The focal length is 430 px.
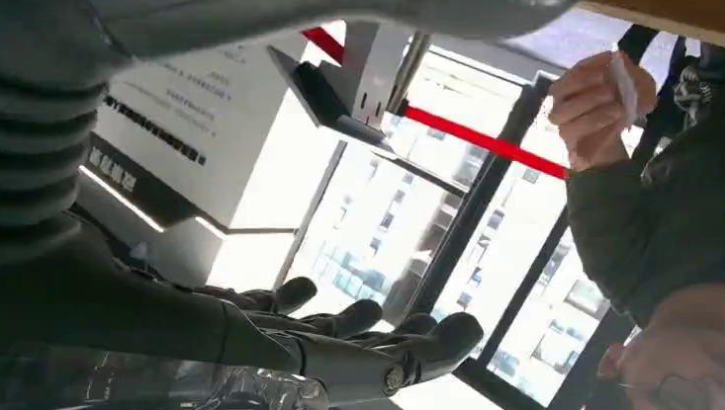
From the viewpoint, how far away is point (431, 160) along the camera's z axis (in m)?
3.568

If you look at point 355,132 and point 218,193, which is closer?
point 355,132

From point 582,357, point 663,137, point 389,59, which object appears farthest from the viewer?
point 582,357

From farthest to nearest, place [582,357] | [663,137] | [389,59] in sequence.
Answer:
[582,357] → [389,59] → [663,137]

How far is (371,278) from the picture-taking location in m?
3.726

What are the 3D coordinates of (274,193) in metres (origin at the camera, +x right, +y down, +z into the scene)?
(-0.679, -0.091, 3.307)

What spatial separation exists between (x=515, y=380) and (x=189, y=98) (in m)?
3.301

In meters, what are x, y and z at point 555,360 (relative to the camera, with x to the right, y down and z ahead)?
(1.449, 1.169, 3.176)

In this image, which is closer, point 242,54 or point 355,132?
point 355,132

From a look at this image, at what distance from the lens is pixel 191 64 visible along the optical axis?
325.7cm

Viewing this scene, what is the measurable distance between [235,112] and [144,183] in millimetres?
979

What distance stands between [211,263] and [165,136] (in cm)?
106.9

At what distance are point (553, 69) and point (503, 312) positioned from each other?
1.864m

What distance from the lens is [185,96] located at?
3265mm

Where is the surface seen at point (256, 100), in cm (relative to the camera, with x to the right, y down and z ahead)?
(-74.4, -73.7, 301.7)

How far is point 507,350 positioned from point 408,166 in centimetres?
167.3

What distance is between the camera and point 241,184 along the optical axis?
119.49 inches

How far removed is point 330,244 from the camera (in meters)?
3.920

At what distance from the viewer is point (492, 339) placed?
332.2cm

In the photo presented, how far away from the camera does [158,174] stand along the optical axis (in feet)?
10.964

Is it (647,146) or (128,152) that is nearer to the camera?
(647,146)

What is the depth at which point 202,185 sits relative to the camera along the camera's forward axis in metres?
3.165

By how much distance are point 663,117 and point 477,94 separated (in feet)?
8.339
